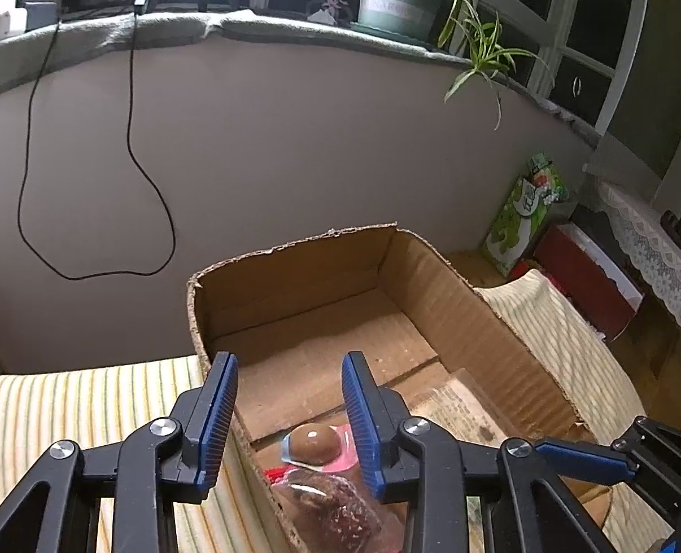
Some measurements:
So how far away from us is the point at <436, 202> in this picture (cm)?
68 cm
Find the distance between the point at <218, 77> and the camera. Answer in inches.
14 in
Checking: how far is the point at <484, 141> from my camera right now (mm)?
618 mm
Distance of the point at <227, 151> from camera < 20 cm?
No
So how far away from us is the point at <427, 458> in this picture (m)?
0.07 m
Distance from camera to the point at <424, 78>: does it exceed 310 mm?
Yes
